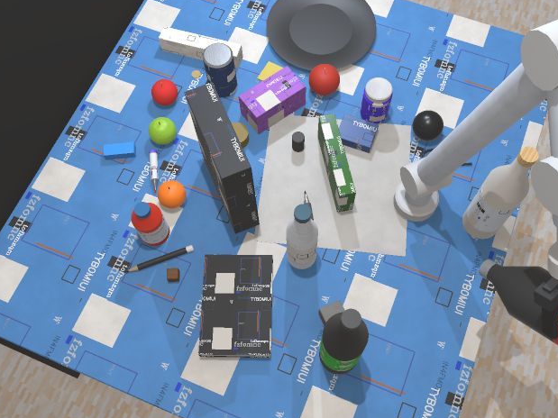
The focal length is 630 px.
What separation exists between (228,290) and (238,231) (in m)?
0.134

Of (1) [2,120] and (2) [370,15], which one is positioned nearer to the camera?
(1) [2,120]

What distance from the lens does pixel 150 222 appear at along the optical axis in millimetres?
1231

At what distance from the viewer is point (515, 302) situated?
93.9 centimetres

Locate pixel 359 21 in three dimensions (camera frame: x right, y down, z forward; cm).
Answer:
(19.4, -45.4, 152.3)

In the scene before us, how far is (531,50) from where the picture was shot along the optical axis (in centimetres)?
69.5

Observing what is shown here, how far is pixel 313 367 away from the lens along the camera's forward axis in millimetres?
1214

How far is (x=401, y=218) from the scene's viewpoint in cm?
132.9

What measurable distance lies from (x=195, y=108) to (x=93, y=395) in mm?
1253

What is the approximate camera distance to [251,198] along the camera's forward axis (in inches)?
47.25

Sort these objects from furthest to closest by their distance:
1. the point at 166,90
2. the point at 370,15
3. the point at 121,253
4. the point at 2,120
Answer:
the point at 370,15 → the point at 166,90 → the point at 121,253 → the point at 2,120

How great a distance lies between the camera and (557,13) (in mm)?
2558

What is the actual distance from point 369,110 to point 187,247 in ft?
1.607

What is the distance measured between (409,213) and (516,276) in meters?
0.370

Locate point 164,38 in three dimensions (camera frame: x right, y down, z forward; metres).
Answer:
(-0.267, -0.398, 1.470)

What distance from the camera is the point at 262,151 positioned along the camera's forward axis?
1.400 m
